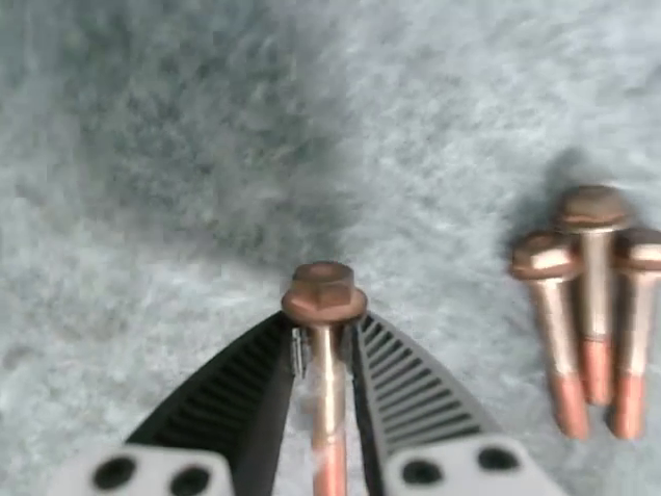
What is the depth value of the copper bolt at pixel <324, 293>?
=> 11.3 centimeters
At what distance from the camera does the spot at <396, 80> appear?
=> 12.9 centimeters
i need the depth for the spot at <584, 83>
=> 13.7 centimeters
Please tell me the depth of the spot at <544, 29> as seen from the camera.
=> 13.2 centimeters
Estimate, in the real 3D scene, the distance from the spot at <42, 167> to the copper bolt at pixel <324, 293>.
=> 8.0 centimeters
The spot at <544, 29> from the spot at <610, 291>, distance?
=> 8.0 centimeters
Give me the depth of the spot at <390, 139>.
=> 13.2 centimeters
Tell me if the spot at <610, 291> is nearer to the camera than 10 centimeters. Reply YES or NO.
=> NO
